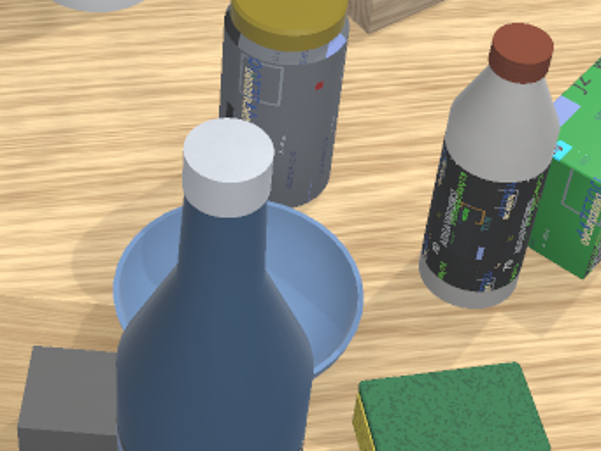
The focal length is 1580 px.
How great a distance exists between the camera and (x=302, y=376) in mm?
594

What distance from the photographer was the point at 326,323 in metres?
0.844

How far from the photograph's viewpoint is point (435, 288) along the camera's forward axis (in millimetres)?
876

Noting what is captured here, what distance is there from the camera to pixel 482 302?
2.860 ft

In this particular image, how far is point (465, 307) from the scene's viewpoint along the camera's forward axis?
2.870ft

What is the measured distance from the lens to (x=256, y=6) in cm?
82.1

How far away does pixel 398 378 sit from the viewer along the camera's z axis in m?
0.795
